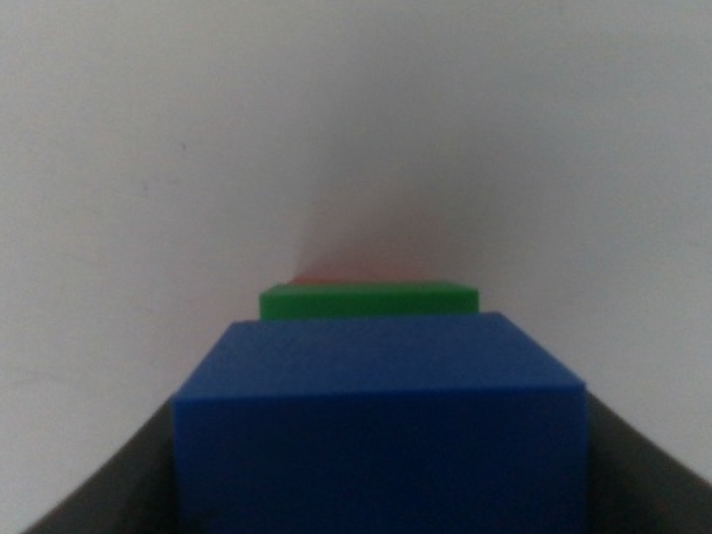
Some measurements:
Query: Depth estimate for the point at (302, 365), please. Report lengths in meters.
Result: 0.128m
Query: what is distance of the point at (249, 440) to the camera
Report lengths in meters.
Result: 0.105m
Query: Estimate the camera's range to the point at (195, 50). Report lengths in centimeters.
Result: 26.6cm
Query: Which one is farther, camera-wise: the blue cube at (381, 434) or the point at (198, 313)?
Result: the point at (198, 313)
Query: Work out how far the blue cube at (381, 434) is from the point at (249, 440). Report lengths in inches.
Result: 0.7in
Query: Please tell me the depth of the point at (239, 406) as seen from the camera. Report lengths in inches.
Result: 4.1in
